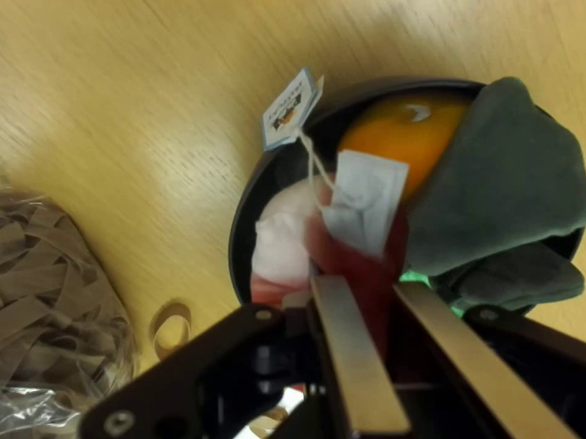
In this photo, of the spot at pixel (342, 330) and the spot at pixel (110, 236), the one closer to the camera is the spot at pixel (342, 330).
In the real scene, the spot at pixel (260, 374) and the spot at pixel (110, 236) are separated by 20.4 centimetres, point to point.
Looking through the camera, the spot at pixel (73, 233) is about 26.4 centimetres away.
The spot at pixel (260, 374) sits 11.0 centimetres from the camera.
The camera's distance to the spot at pixel (495, 342) comes out to 10.8 centimetres.
